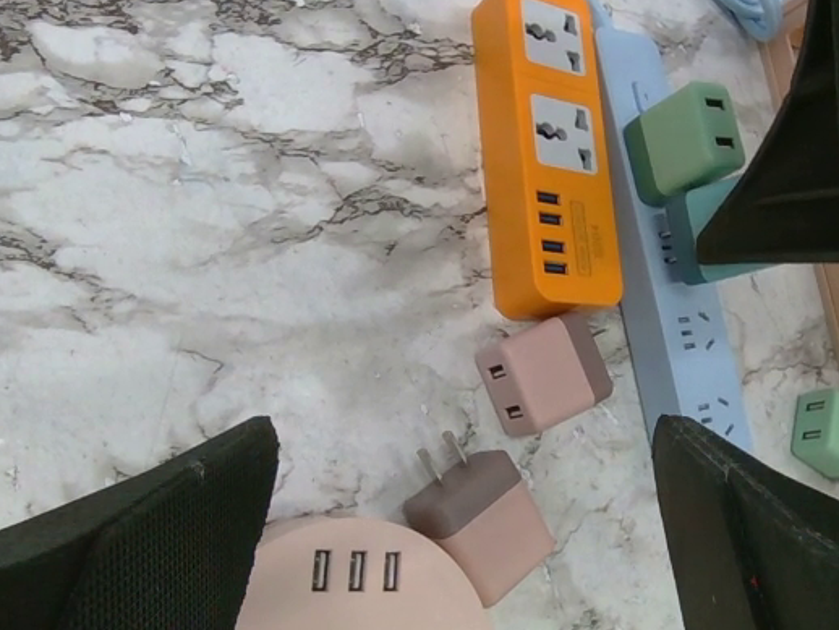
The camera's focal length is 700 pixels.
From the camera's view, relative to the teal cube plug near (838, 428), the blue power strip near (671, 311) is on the left.
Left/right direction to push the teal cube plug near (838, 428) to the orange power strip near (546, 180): left.
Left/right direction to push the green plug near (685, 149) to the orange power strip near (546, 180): left.
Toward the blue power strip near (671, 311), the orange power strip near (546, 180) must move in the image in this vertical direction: down.
